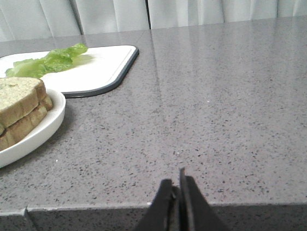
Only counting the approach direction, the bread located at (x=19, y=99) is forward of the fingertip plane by 17.9 cm.
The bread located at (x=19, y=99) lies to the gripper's left.
